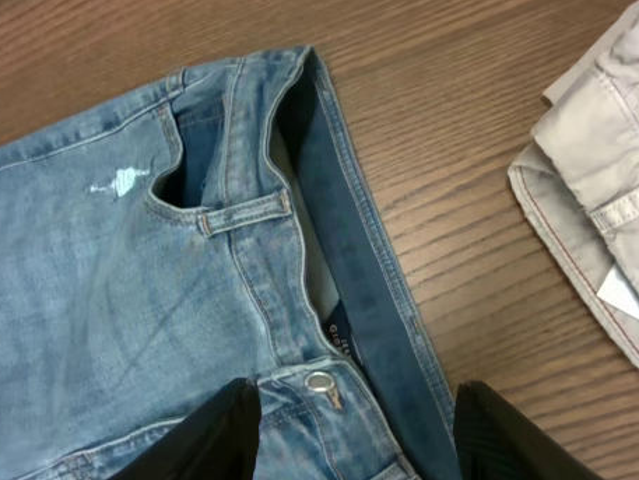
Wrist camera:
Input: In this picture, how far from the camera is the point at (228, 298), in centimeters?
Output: 26.4cm
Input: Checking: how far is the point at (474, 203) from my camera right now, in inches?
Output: 10.3in
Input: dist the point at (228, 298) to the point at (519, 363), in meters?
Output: 0.167m
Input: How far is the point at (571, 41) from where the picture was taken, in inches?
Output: 10.4in
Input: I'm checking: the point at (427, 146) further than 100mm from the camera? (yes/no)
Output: yes
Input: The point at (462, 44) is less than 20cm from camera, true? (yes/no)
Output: no
